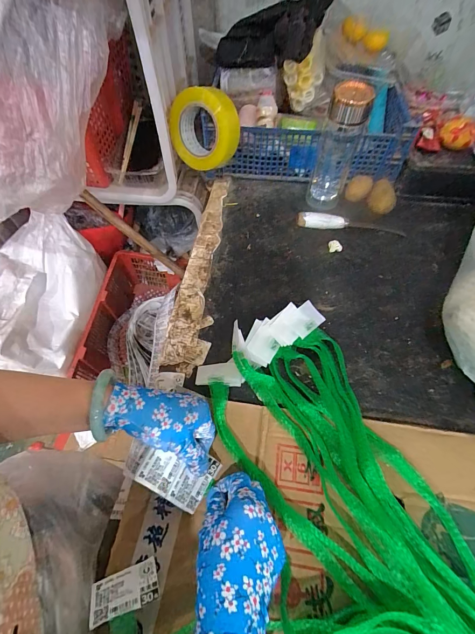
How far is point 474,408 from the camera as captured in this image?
1.315 feet

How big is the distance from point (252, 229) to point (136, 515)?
0.466m

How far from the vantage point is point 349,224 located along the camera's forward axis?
0.548 m

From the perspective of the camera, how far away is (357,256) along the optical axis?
524mm

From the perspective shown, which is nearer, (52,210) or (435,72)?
(52,210)

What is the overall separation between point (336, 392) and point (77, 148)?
513mm

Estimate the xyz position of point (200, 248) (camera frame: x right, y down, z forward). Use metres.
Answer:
(-0.066, -0.123, 0.544)

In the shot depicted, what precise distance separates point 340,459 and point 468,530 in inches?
5.81

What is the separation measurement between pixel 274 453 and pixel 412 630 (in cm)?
18.3

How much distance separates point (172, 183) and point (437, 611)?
0.716 m

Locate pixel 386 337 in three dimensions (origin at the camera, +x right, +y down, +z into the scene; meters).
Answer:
(0.223, 0.031, 0.454)

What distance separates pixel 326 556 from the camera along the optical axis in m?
0.306

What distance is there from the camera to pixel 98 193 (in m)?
0.680

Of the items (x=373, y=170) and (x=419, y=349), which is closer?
(x=419, y=349)

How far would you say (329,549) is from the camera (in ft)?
1.011

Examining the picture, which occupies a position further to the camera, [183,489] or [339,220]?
[339,220]

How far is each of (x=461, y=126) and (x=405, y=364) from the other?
0.461 m

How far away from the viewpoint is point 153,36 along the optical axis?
53.3cm

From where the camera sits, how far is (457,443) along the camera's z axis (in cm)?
36.6

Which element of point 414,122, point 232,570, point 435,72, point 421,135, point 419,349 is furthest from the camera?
point 435,72

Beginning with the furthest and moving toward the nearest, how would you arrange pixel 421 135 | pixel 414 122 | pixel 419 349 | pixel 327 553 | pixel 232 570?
1. pixel 421 135
2. pixel 414 122
3. pixel 419 349
4. pixel 327 553
5. pixel 232 570

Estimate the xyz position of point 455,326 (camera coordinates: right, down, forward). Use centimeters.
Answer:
(26.9, 1.2, 37.5)

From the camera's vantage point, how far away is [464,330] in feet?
1.193
